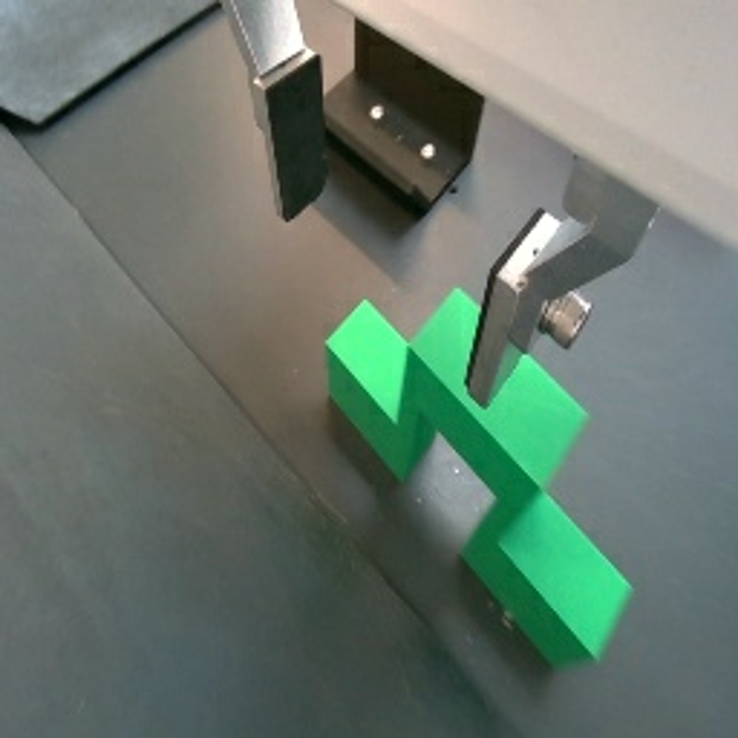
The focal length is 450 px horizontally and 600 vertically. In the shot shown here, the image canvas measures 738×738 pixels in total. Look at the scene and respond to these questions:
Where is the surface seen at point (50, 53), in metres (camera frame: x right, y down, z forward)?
(-0.249, -0.190, 0.358)

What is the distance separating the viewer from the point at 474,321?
17.6 centimetres

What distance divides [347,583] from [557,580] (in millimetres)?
93

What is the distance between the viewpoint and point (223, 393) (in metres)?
0.263

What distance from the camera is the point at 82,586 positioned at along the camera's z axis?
146mm

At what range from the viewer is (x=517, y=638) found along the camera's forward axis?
0.226 metres

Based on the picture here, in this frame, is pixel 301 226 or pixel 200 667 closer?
pixel 200 667

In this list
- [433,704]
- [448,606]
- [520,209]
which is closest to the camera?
[433,704]

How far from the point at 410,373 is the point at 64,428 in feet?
0.472

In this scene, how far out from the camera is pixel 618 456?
0.862 feet

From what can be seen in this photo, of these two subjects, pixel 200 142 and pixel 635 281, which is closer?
pixel 635 281

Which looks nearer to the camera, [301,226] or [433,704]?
[433,704]

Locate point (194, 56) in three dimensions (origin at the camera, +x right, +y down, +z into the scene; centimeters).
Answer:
(-14.9, -21.1, 40.0)

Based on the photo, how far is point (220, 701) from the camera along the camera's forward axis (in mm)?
145

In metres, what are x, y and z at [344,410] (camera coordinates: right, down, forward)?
(-0.010, 0.019, 0.269)

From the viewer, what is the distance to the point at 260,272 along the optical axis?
0.310 metres

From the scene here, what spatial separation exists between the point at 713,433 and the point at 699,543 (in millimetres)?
56

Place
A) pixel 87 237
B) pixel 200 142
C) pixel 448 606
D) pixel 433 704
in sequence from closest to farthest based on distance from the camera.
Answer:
pixel 433 704
pixel 448 606
pixel 87 237
pixel 200 142

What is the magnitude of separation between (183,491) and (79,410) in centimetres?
5.3

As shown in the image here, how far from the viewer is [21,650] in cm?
12.6

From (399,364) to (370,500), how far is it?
62 mm

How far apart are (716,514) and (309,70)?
0.904ft

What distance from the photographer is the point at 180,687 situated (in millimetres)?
141
